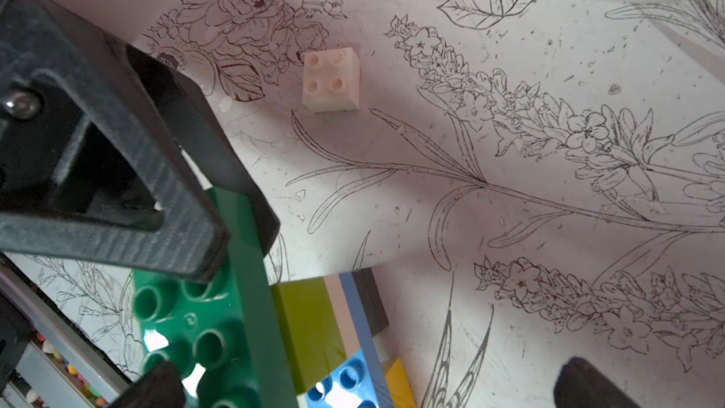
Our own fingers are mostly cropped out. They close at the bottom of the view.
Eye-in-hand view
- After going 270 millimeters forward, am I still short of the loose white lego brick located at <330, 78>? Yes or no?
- No.
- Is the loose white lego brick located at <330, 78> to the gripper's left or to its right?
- It's left for the loose white lego brick located at <330, 78>.
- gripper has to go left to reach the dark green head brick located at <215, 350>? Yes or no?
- Yes.
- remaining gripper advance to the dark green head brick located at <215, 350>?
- 8 millimeters in the pointing direction.
